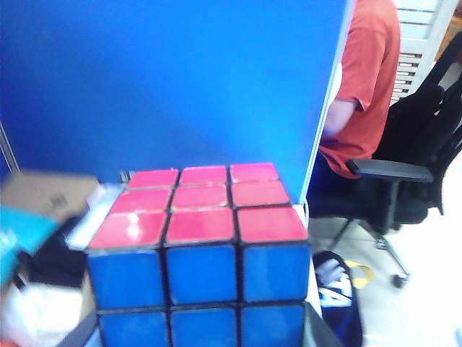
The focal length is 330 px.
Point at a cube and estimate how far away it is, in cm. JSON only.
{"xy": [206, 327], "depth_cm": 9.0}
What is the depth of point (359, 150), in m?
1.181
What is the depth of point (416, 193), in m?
1.208
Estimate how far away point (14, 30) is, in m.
0.508
